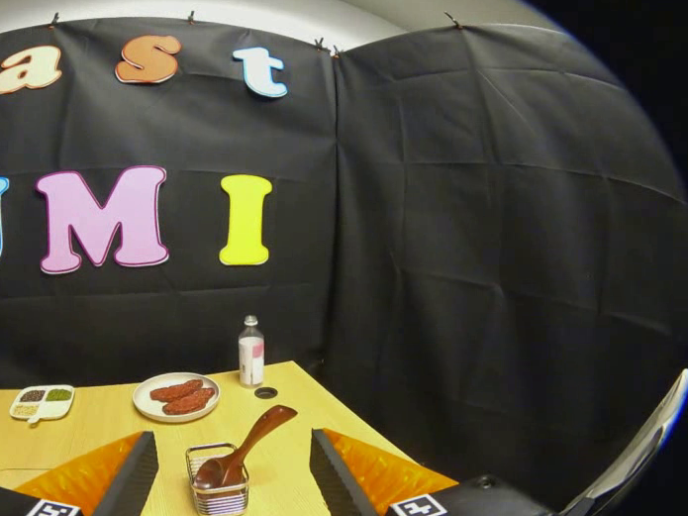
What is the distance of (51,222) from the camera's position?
0.521 metres

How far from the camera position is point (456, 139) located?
84.0cm

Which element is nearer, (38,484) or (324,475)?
(38,484)

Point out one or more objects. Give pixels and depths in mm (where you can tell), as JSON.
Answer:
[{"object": "wooden spoon", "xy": [249, 442], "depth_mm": 295}, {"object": "small bottle", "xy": [251, 352], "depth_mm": 653}, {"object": "wire chopstick holder", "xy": [218, 496]}, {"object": "seasoning dish", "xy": [44, 401], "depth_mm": 376}]

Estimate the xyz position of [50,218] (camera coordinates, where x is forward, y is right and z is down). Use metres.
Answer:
(0.518, -0.684, -0.145)

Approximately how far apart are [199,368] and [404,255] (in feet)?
2.359

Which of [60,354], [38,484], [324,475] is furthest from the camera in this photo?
[60,354]

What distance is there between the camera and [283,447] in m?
0.449

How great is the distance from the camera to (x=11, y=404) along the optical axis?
1.063 ft

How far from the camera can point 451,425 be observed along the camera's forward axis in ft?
2.528

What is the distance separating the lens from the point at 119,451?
0.081 m

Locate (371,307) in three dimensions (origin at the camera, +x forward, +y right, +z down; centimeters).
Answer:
(99.9, 9.2, 17.3)

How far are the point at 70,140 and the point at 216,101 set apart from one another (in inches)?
18.04

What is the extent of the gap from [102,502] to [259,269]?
35.43 inches

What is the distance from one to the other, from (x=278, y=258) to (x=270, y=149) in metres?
0.403

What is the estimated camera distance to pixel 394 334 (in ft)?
3.089

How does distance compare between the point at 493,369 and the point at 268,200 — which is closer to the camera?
the point at 493,369

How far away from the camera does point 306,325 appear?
1053 millimetres
